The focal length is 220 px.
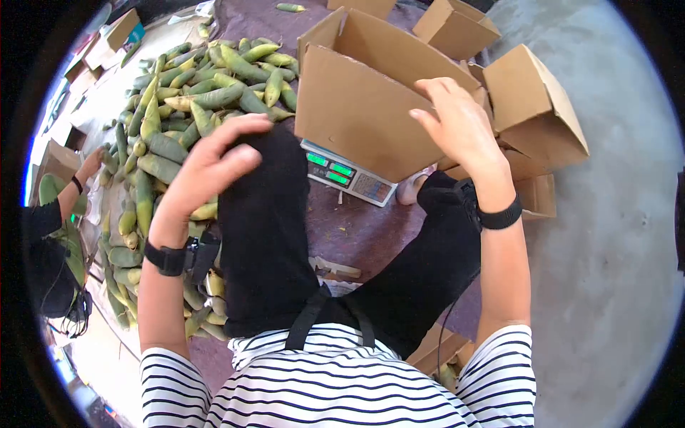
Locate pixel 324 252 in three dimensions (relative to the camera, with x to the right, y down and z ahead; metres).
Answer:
(-0.108, 0.095, 0.695)

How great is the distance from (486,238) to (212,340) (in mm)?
879

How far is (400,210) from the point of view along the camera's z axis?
745mm

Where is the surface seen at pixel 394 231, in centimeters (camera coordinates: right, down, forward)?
(12.3, 3.1, 74.7)

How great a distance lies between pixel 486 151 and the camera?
0.629ft

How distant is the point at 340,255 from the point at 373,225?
15.0 centimetres

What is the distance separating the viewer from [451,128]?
0.672ft

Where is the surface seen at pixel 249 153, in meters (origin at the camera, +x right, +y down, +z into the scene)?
(-0.100, -0.063, 0.176)

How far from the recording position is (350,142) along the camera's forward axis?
53.9cm

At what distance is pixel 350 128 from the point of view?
1.551ft

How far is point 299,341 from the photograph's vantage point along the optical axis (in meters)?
0.28

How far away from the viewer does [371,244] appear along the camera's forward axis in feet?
2.40

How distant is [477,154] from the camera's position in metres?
0.20

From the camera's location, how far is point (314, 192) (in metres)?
0.69
